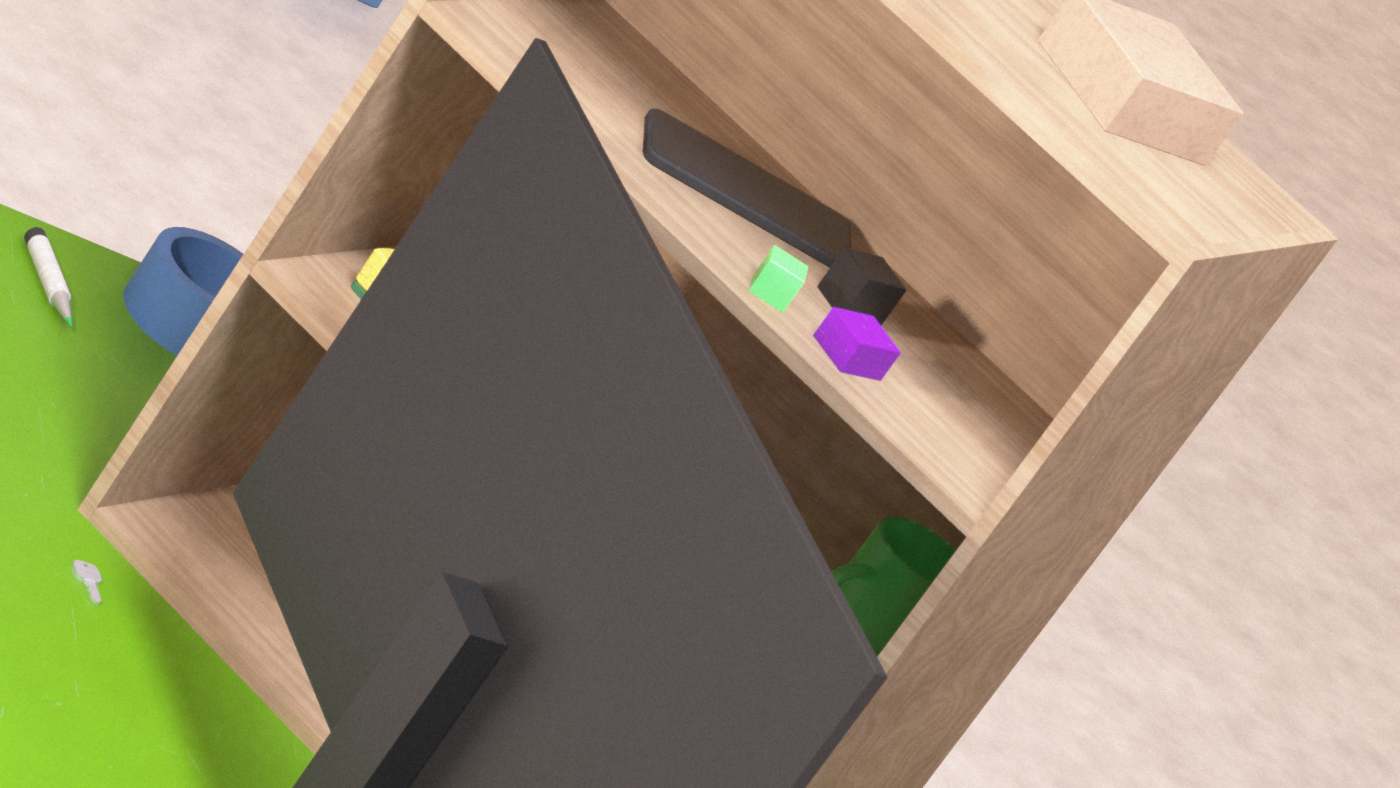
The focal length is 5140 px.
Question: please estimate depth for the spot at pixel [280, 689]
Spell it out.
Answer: three hundred twenty-two centimetres

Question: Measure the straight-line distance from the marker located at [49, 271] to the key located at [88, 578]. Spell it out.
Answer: thirty-five centimetres

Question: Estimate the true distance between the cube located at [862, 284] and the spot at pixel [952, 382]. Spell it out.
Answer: nine centimetres

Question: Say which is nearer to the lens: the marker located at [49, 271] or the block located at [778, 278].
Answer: the block

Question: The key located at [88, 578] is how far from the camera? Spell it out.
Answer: three hundred twenty-one centimetres

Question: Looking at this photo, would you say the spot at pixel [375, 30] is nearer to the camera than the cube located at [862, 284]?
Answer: no

